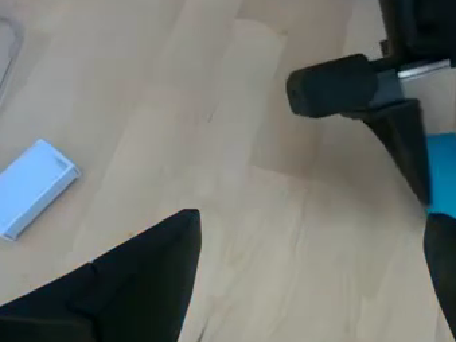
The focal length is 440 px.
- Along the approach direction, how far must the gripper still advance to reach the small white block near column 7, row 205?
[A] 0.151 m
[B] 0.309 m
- A
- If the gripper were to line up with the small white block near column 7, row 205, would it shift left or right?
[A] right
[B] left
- B
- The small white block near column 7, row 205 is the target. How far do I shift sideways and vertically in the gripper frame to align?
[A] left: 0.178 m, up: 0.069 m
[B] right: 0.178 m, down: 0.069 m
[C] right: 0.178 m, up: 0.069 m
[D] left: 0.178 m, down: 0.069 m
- D
